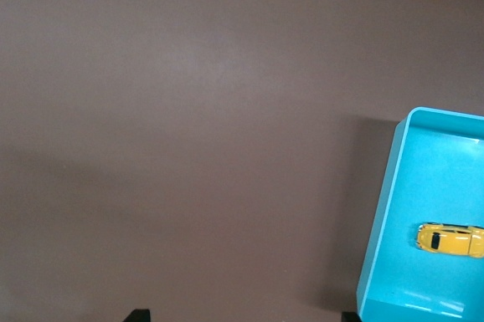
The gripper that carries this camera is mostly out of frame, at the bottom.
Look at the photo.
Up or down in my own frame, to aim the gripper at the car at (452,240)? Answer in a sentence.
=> For pointing at the car at (452,240), the required vertical shift in gripper coordinates is down.
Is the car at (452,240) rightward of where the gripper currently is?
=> yes
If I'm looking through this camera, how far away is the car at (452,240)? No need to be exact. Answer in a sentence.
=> The car at (452,240) is at a depth of 495 millimeters.
